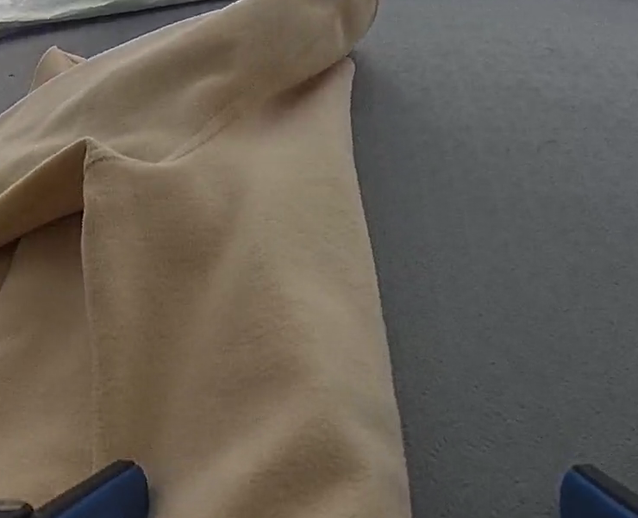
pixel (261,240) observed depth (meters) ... 0.175
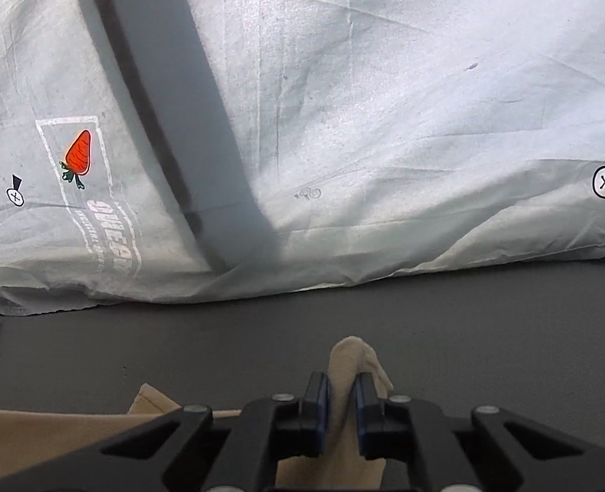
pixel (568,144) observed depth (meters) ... 0.241
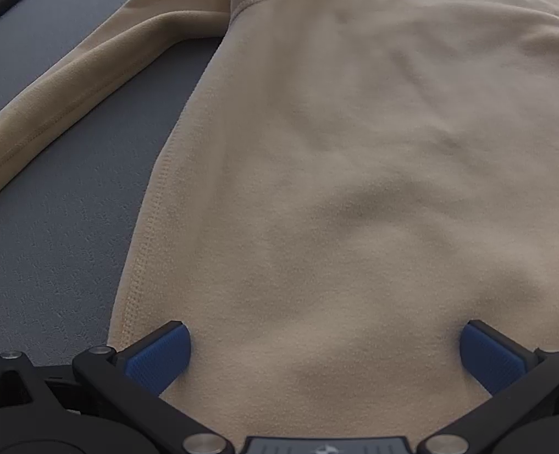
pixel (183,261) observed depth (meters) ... 0.164
